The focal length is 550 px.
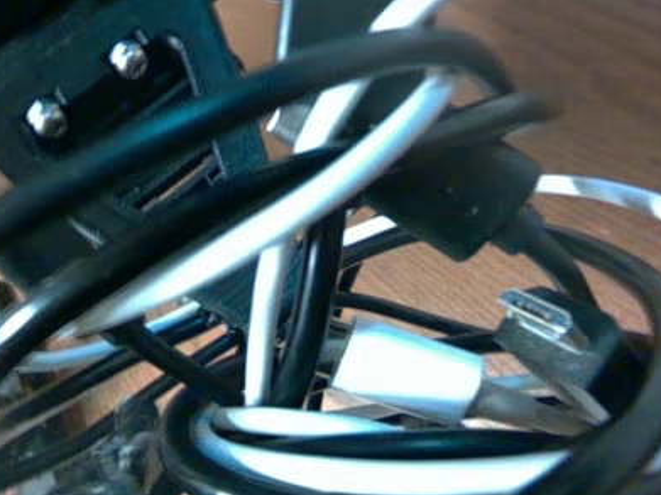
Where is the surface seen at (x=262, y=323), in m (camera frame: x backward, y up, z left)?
(-0.094, -0.013, 0.012)

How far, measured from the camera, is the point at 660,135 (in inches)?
9.98

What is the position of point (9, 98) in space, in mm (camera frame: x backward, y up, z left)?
(-99, 29, 62)

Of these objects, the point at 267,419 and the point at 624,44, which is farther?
the point at 624,44

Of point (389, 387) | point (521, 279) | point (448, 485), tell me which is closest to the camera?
point (448, 485)

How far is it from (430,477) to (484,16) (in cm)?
30.8

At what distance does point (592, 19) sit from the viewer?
11.34 inches

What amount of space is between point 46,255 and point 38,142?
2.4cm

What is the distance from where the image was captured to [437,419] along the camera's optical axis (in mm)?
97

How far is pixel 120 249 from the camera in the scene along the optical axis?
0.077m

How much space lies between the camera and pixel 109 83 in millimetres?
106

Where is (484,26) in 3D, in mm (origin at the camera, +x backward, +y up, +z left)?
(-322, 125, -85)

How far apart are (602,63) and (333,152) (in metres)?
0.242

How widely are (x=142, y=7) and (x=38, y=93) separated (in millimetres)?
26

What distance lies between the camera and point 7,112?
100 millimetres

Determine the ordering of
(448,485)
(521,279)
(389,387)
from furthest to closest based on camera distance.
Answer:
1. (521,279)
2. (389,387)
3. (448,485)

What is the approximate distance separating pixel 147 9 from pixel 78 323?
0.063m

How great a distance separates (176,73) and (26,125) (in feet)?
0.103

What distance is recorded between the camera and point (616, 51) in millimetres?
277

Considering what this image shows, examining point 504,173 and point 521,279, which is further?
point 521,279

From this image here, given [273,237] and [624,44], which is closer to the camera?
[273,237]

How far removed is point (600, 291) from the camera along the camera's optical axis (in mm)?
243

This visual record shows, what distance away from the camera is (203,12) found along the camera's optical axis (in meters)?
0.106
